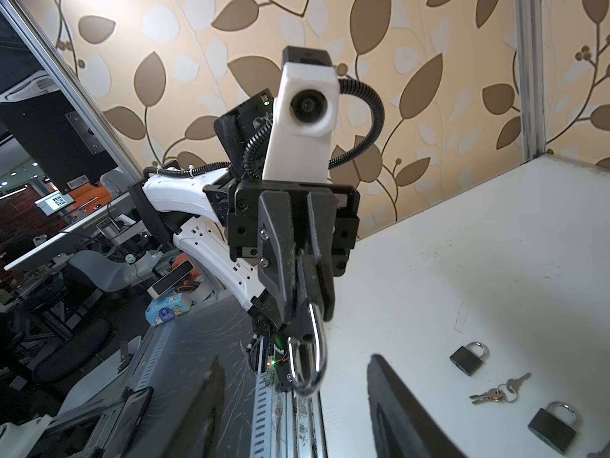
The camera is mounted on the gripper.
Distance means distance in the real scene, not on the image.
- Euclidean distance pixel (380,243) to pixel (511,25): 23.0 in
- distance from camera to pixel (508,336): 16.0 in
- pixel (380,243) depth value: 28.0 in
- pixel (511,25) range from camera: 24.7 in
- pixel (330,223) distance from lens: 6.5 in
- pixel (588,434) z distance from camera: 11.8 in
- pixel (508,336) → pixel (330,223) length: 16.2 in
